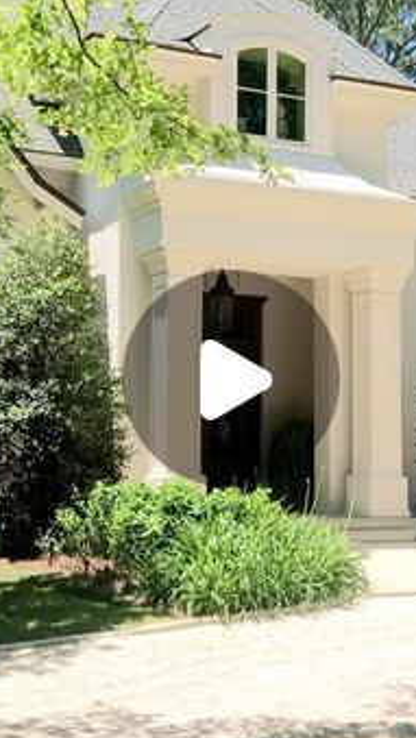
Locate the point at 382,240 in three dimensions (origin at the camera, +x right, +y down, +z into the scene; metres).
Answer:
(2.32, -1.71, 15.07)

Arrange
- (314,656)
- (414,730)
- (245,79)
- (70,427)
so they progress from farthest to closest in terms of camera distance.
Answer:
(245,79), (70,427), (314,656), (414,730)

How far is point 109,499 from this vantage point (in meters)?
11.3

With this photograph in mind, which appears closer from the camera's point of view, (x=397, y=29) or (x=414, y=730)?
(x=414, y=730)

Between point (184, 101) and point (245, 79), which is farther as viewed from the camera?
point (245, 79)

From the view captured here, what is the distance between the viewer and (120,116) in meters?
8.52

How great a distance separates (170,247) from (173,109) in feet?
16.4

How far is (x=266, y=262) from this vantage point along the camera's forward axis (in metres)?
14.5

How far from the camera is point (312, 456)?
16150mm

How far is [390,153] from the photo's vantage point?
1908 centimetres

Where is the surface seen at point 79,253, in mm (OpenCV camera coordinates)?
(-1518, -1365, 13437)

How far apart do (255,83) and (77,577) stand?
739 centimetres

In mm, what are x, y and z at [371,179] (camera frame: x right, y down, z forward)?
(2318, -2688, 16043)

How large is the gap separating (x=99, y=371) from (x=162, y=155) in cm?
462

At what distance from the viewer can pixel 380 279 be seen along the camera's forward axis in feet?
49.3

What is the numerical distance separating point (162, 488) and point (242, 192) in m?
4.62

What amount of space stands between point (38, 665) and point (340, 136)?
10362mm

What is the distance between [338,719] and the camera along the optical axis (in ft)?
19.9

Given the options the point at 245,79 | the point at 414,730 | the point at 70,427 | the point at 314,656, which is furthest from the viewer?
the point at 245,79

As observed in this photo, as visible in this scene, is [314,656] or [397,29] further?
[397,29]

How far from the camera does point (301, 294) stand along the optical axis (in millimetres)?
17251

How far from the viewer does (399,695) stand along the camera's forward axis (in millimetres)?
6630

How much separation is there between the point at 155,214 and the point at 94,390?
92.7 inches
